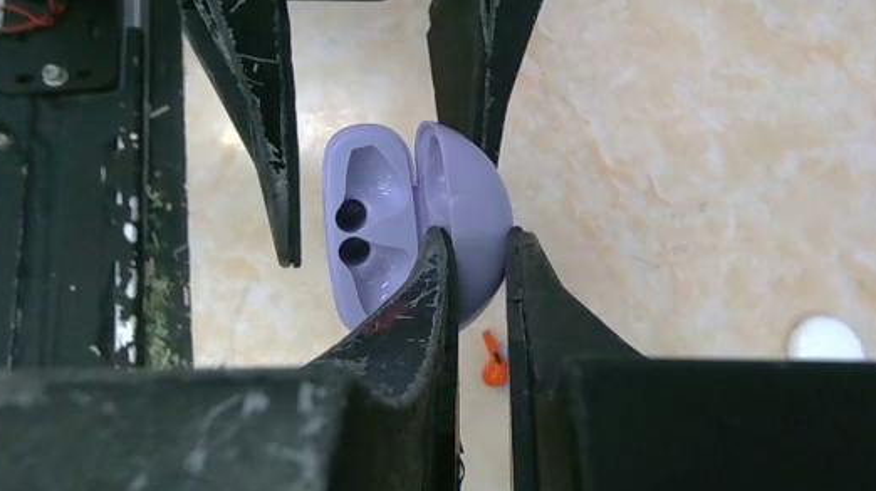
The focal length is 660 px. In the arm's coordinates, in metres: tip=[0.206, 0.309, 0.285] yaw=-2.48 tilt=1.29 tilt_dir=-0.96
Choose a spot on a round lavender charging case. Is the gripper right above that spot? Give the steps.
Round lavender charging case: at (386, 196)
Where the gripper would land: (495, 242)
Error right in the image ~ -0.025 m
Error up in the image ~ 0.010 m
Image right, in the arm's axes = (cos(yaw), sin(yaw)) = (cos(-2.48), sin(-2.48)) = (-0.789, -0.614)
Image up, in the arm's axes = (-sin(yaw), cos(yaw)) = (0.614, -0.789)
Move = error right * image right + error up * image up = -0.025 * (-0.789, -0.614) + 0.010 * (0.614, -0.789) = (0.026, 0.007) m
Target = tip + move = (0.206, 0.309) + (0.026, 0.007) = (0.232, 0.316) m
Length of the move = sqrt(0.026**2 + 0.007**2) = 0.027 m
Lined up (within 0.02 m)? 0.027 >= 0.02, so no
